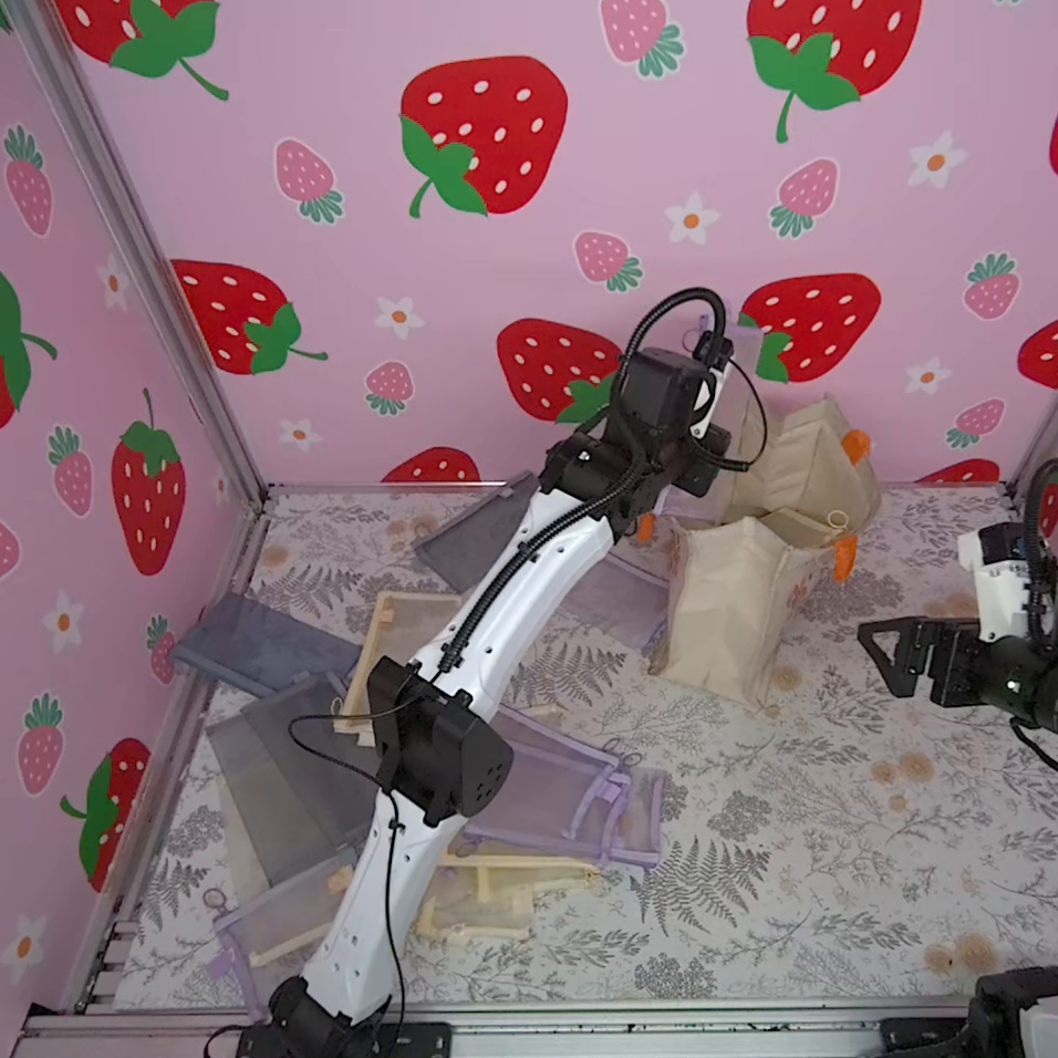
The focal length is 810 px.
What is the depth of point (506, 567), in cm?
60.4
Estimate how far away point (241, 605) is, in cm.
111.2
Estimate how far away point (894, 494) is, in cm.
124.2
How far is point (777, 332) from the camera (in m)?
1.079
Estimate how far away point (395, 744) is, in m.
0.608
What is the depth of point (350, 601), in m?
1.104
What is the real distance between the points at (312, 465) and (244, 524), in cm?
14.8
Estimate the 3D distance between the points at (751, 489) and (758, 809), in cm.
43.4
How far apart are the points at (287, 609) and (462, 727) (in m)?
0.642
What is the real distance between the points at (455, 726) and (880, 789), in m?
0.590
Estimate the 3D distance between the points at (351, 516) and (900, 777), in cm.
83.4
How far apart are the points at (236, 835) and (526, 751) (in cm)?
32.8
